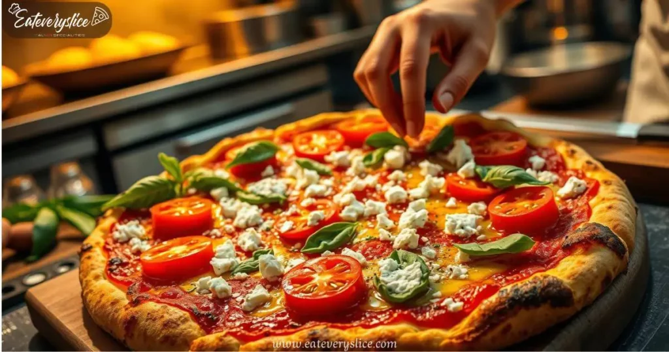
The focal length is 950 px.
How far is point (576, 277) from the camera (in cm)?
55.4
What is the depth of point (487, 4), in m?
0.788
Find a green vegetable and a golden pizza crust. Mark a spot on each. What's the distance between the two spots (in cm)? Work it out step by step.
Green vegetable: pixel (498, 246), depth ≈ 58.5 cm
Golden pizza crust: pixel (473, 331), depth ≈ 52.9 cm
Offset in the image plane ≈ 4.9 cm
Depth offset = 58.5 - 52.9 = 5.6 cm
Distance = √(offset in the image plane² + depth offset²) = √(4.9² + 5.6²) = 7.4 cm
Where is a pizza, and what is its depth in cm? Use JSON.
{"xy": [360, 239], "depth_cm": 65.3}
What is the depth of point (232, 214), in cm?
71.6
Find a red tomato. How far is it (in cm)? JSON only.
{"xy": [324, 286], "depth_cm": 57.2}
